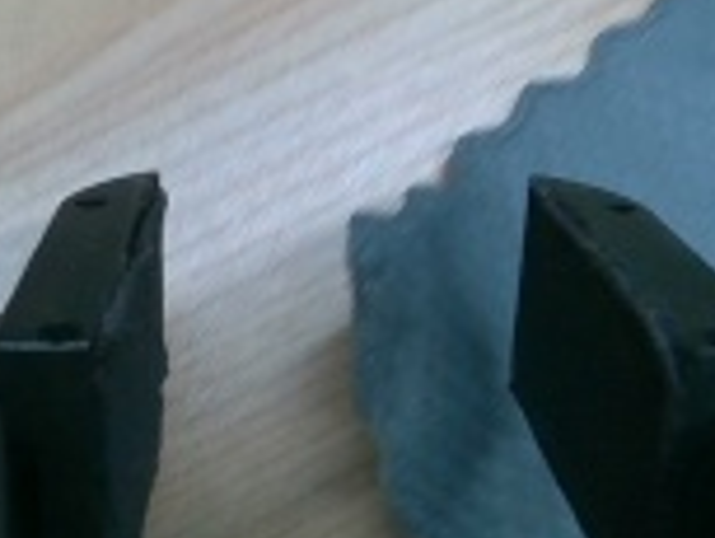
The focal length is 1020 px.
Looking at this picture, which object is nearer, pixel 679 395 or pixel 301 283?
pixel 679 395

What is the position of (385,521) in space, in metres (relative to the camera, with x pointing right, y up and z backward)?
(0.003, -0.027, -0.111)

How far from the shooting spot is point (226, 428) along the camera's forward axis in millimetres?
111

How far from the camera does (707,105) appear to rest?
0.138 metres

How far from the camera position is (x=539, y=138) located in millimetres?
132

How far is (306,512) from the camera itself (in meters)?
0.109

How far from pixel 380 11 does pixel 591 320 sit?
6.5cm

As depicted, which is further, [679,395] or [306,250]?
[306,250]

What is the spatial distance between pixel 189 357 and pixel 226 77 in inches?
1.45

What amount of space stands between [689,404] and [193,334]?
5.9cm

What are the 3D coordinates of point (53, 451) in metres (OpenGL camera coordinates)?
(-0.022, -0.013, -0.071)

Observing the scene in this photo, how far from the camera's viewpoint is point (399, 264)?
122 millimetres

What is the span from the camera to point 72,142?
120 mm

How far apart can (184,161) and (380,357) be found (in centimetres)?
3.3

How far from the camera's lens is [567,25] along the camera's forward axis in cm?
13.9

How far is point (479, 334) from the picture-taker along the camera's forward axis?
0.120 m

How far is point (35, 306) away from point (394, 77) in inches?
2.76

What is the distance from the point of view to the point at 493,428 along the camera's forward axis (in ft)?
0.381

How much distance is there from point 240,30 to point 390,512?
0.063 metres

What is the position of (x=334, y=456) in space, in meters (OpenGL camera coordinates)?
(-0.003, -0.020, -0.112)
